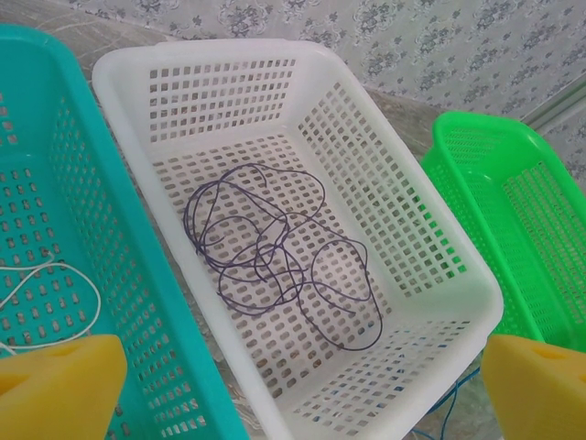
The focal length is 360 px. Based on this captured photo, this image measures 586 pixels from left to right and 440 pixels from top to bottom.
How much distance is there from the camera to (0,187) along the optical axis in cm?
29.2

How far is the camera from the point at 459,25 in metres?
0.54

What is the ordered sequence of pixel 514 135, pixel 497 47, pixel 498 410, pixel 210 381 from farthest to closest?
pixel 497 47 → pixel 514 135 → pixel 210 381 → pixel 498 410

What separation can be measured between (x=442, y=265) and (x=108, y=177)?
12.45 inches

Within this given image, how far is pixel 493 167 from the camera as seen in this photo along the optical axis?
0.60 metres

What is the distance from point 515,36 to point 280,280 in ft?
1.82

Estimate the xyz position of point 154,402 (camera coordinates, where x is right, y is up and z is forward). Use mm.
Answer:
(-101, -129, 252)

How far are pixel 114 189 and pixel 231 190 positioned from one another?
16.3 cm

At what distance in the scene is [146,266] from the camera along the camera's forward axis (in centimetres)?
21.6

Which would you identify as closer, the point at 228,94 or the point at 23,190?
the point at 23,190

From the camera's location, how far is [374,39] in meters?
0.54

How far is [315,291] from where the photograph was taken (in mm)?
372

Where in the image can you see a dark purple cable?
(275, 257)

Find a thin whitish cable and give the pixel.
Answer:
(53, 267)

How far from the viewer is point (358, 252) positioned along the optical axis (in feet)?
1.38

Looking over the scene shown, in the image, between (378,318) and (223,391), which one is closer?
(223,391)

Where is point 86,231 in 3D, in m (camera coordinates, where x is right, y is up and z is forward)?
(-0.166, -0.009, 0.281)

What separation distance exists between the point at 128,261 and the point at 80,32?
329 mm

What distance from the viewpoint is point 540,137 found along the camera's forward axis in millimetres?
556
